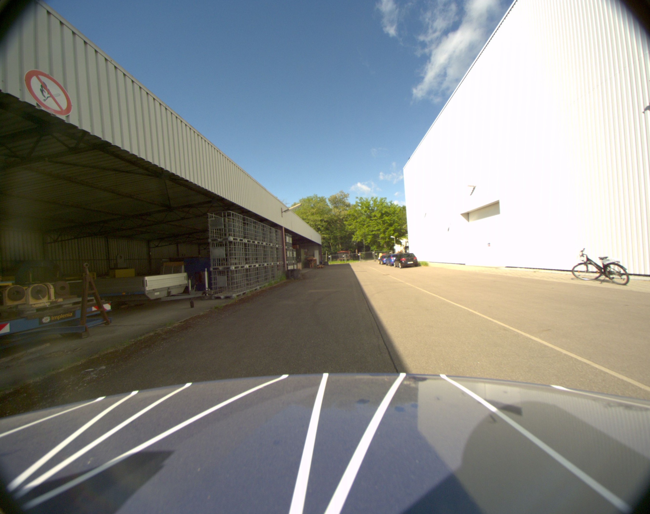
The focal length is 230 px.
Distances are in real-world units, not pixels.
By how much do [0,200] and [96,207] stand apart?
2812 mm

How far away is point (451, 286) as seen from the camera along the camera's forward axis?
1061 cm

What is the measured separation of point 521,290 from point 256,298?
10274mm

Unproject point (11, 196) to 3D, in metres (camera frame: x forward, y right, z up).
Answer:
(9.04, -12.48, 2.48)

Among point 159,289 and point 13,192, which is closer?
point 159,289

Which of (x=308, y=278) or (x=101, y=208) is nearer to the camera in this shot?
(x=101, y=208)

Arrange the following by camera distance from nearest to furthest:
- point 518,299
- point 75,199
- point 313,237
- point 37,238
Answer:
point 518,299, point 75,199, point 37,238, point 313,237

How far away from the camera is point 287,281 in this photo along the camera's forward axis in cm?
1586

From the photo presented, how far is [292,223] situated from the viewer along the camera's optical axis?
63.7 feet

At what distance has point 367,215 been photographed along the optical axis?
53.7 m

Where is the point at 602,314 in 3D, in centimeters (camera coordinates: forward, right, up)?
(515, 623, -123)

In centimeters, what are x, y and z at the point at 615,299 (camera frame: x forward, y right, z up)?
(619, 784, -107)

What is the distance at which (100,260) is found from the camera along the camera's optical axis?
1744 centimetres

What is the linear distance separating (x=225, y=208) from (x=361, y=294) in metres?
10.8

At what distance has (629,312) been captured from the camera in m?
5.14

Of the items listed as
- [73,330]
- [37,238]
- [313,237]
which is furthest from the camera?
[313,237]

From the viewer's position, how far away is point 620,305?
224 inches

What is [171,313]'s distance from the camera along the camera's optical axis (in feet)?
24.7

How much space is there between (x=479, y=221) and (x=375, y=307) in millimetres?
15479

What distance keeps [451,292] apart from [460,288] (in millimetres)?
911

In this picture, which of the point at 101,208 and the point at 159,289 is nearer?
the point at 159,289

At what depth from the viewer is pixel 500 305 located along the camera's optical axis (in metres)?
6.70

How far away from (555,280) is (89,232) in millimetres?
27335
